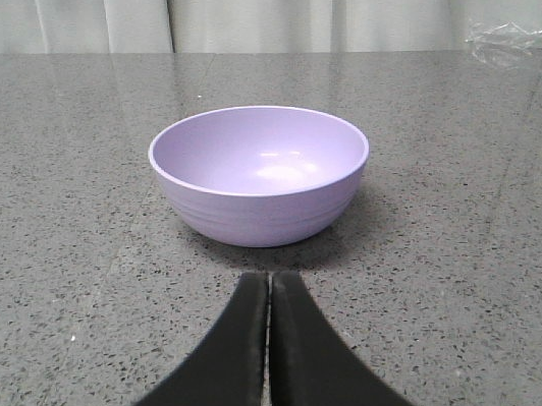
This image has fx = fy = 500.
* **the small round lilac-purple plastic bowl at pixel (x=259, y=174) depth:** 365 mm
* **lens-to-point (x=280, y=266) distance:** 300 mm
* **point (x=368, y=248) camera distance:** 314 mm
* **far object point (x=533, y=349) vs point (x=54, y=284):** point (x=54, y=284)
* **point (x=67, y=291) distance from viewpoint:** 285 mm
